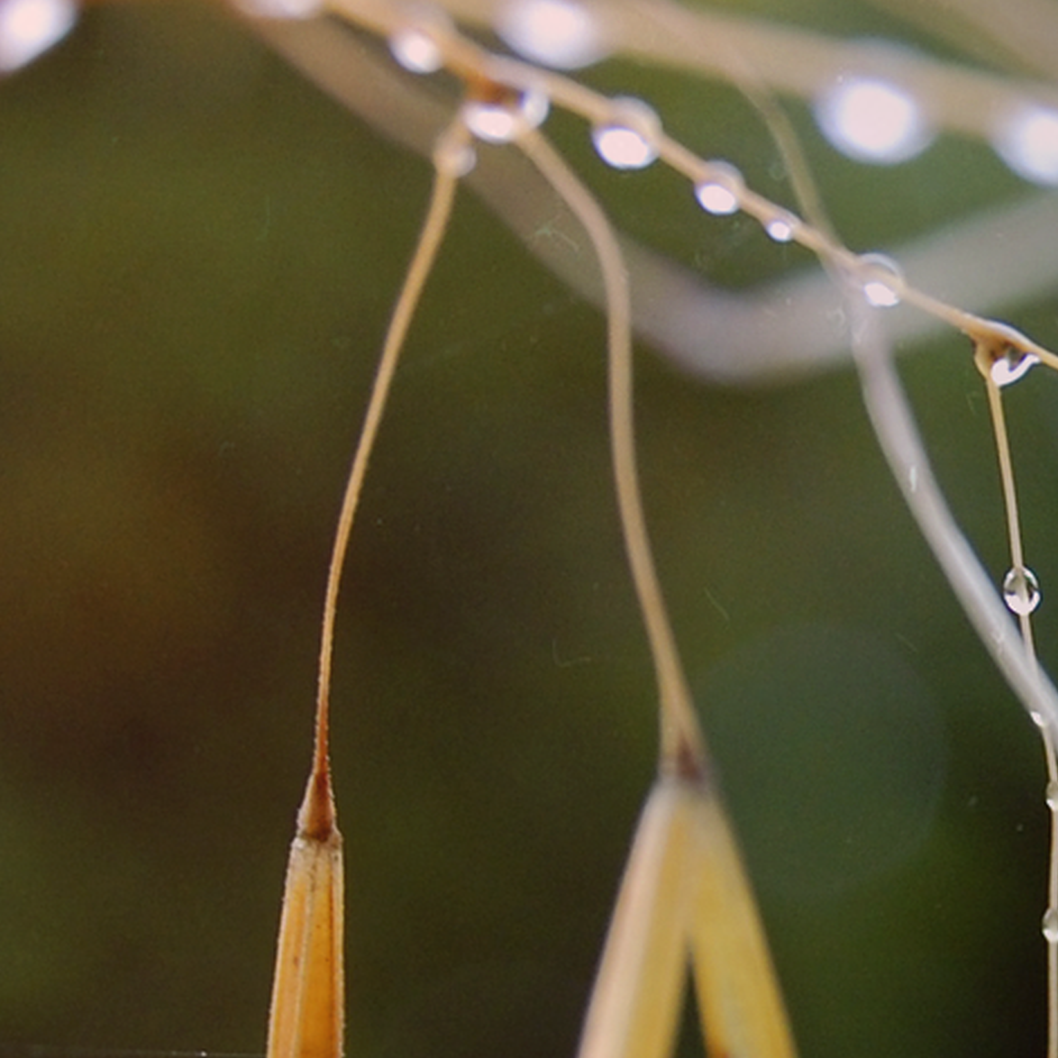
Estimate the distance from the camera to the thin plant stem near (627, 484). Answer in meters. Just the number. 0.045
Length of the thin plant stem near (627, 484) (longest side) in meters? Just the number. 0.012
